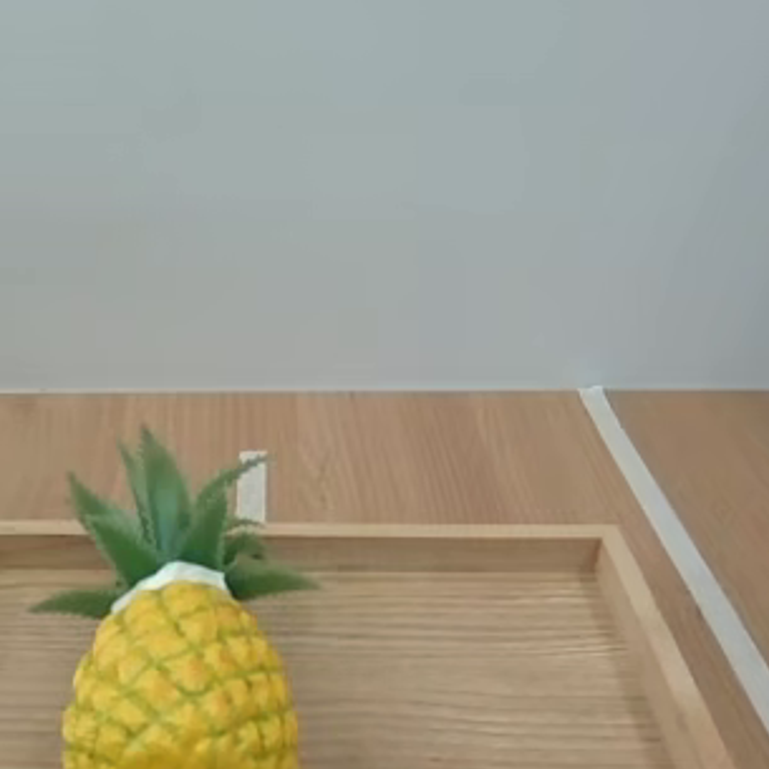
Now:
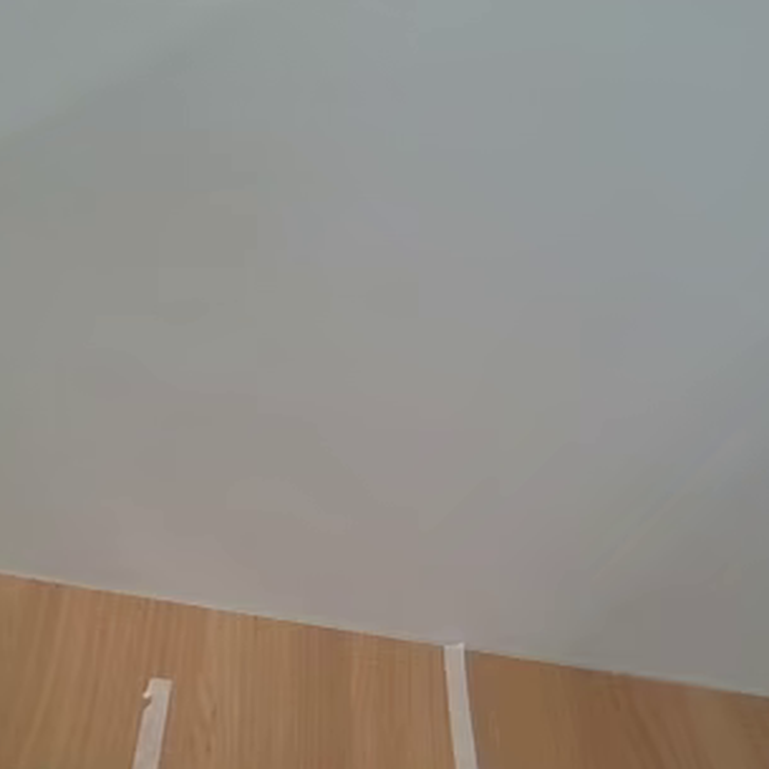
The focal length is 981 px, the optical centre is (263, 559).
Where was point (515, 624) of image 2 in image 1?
[659, 341]
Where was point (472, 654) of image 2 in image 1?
[613, 393]
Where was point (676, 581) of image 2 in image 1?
out of view
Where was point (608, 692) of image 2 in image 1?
out of view
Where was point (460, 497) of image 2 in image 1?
[566, 165]
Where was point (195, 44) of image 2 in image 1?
out of view
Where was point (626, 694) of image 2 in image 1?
out of view
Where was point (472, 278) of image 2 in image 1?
out of view
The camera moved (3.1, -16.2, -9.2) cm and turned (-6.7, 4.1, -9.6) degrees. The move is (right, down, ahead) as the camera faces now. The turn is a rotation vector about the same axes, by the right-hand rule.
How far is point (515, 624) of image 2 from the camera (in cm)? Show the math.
Match in image 1: (659, 341)
Lens distortion: small
Corrected for the turn = (659, 341) rotated by (6.7, -4.1, 9.6) degrees = (630, 290)
Disparity in y = 290 - 624 = -334 px
Pixels from centre = 290 - 559 = -269 px
Depth = (focal length * move down - pixels from centre * move ahead) / disparity = (981 * (-16.2) - (-269) * (-9.2)) / (-334) = (-15892.2 - 2474.8) / (-334) = -18367 / (-334) = 55.0 cm
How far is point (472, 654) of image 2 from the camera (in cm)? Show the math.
Match in image 1: (613, 393)
Lens distortion: small
Corrected for the turn = (613, 393) rotated by (6.7, -4.1, 9.6) degrees = (575, 334)
Disparity in y = 334 - 654 = -320 px
Pixels from centre = 334 - 559 = -225 px
Depth = (focal length * move down - pixels from centre * move ahead) / disparity = (981 * (-16.2) - (-225) * (-9.2)) / (-320) = (-15892.2 - 2070) / (-320) = -17962.2 / (-320) = 56.1 cm
